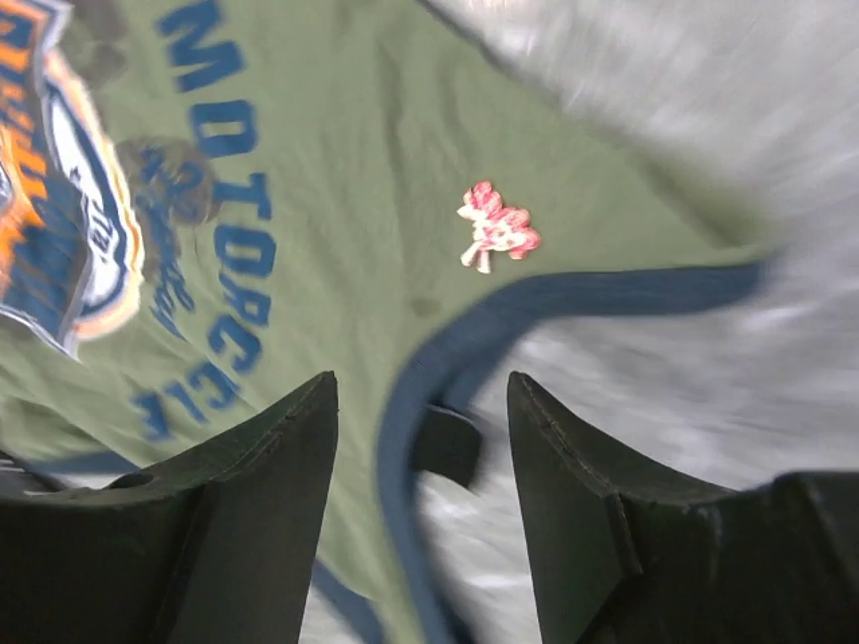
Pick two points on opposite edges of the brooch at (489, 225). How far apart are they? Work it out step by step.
Actual size ≈ 2.5 cm
Edge pixels: (472, 189), (501, 252)
Size in the image = √((501 - 472)² + (252 - 189)²) = 69 px
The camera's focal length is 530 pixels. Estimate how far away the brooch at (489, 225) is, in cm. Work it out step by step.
Depth = focal length × actual size / size in the image = 530 × 2.5 / 69 = 19.2 cm
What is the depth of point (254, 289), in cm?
22.4
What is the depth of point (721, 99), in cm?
15.4
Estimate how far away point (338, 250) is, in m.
0.214
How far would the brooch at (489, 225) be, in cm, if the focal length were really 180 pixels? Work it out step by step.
Depth = focal length × actual size / size in the image = 180 × 2.5 / 69 = 6.5 cm
